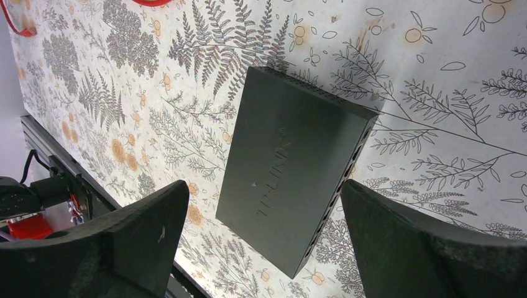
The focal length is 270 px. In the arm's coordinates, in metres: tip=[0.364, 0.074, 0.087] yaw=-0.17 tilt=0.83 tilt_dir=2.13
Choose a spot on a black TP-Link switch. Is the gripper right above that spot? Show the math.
Black TP-Link switch: pixel (302, 130)
Spot straight below the gripper: (312, 158)
Gap right in the picture ≈ -0.008 m
Gap up in the picture ≈ 0.020 m
Picture right, in the arm's axes = (cos(yaw), sin(yaw)) = (cos(-0.17), sin(-0.17)) = (0.986, -0.169)
Picture up, in the arm's axes = (-sin(yaw), cos(yaw)) = (0.169, 0.986)
Move = gap right · picture right + gap up · picture up = -0.008 · (0.986, -0.169) + 0.020 · (0.169, 0.986) = (-0.005, 0.021) m
Goal = tip + move = (0.364, 0.074) + (-0.005, 0.021) = (0.359, 0.095) m
Distance to move = √((-0.005)² + 0.021²) = 0.022 m
Lined up (within 0.02 m)? 0.022 ≥ 0.02, so no
